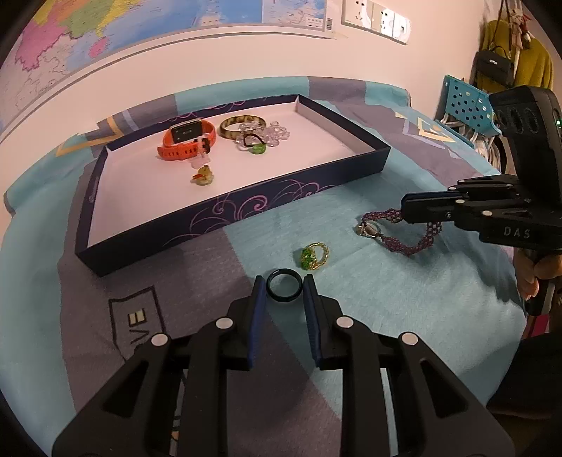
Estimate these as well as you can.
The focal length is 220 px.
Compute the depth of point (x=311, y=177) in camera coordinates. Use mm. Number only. 168
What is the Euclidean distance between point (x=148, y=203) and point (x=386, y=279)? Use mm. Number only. 205
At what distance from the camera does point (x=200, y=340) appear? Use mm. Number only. 67
